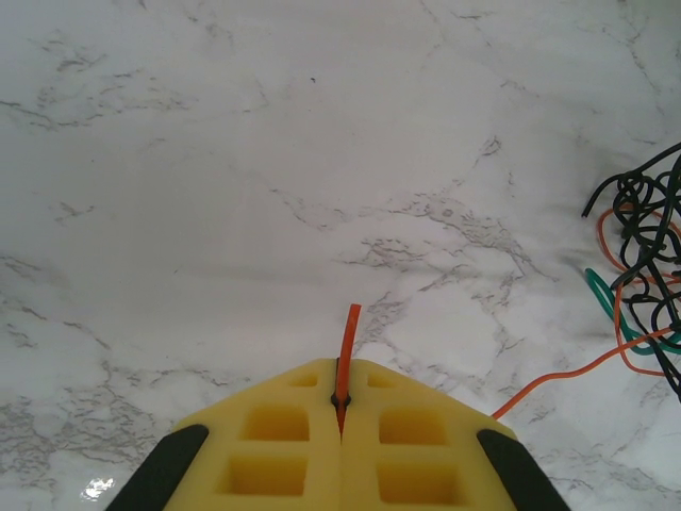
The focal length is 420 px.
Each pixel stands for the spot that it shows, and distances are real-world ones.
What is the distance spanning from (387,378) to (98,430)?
0.460 ft

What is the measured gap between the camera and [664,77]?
248mm

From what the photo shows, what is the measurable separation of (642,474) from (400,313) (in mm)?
165

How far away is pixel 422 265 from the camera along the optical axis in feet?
0.660

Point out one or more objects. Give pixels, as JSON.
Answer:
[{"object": "orange wire", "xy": [347, 339]}]

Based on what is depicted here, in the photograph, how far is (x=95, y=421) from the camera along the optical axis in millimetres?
162

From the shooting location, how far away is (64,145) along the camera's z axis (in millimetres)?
167

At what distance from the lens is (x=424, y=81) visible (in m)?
0.209

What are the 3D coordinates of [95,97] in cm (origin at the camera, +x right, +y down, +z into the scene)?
(-10.2, -6.6, 17.2)

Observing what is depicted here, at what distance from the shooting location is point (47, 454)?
158mm

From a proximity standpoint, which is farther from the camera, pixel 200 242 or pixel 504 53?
pixel 504 53

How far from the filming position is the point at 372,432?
64mm

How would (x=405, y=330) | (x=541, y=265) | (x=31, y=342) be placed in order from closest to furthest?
(x=31, y=342) < (x=405, y=330) < (x=541, y=265)

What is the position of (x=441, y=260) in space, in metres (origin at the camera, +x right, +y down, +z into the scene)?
(0.050, 0.003, 0.204)

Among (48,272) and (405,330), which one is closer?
(48,272)

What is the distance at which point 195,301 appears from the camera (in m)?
0.175

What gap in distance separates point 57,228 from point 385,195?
14.1 centimetres

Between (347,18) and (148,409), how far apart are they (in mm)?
199
